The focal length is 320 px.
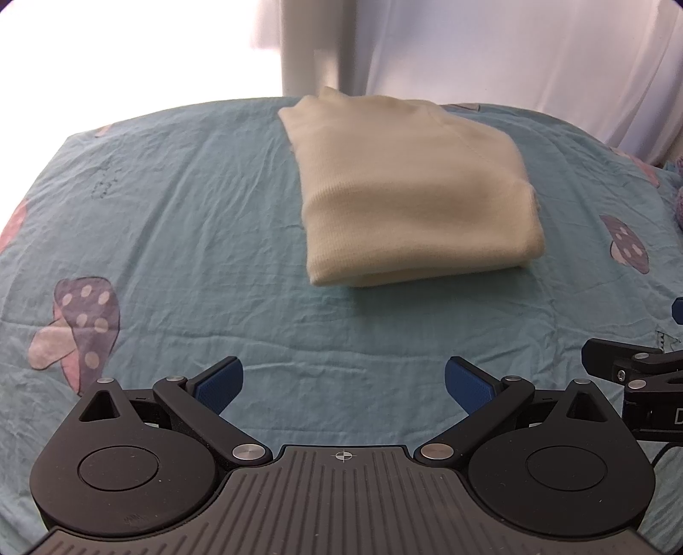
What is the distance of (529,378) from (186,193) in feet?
1.22

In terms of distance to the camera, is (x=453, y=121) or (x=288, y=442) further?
(x=453, y=121)

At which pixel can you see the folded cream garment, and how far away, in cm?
(409, 192), 23.1 cm

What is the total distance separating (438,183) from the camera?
23.7 cm

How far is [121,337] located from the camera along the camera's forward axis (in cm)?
22.3

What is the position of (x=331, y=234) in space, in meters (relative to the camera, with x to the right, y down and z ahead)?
(-0.008, -0.033, 0.221)

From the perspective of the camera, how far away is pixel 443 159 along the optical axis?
256mm

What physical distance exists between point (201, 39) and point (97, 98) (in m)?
0.25

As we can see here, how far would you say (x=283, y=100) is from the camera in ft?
1.33

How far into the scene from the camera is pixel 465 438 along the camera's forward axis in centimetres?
6.3

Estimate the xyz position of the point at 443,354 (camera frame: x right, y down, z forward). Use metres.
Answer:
(0.073, 0.052, 0.218)

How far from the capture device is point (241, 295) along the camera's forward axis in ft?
0.80

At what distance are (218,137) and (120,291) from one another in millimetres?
238

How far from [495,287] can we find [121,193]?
429 millimetres

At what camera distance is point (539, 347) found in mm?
214

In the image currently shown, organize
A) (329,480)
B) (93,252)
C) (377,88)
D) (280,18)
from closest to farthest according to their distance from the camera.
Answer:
(329,480) → (93,252) → (280,18) → (377,88)

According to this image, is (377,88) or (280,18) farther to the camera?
(377,88)

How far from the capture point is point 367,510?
43 millimetres
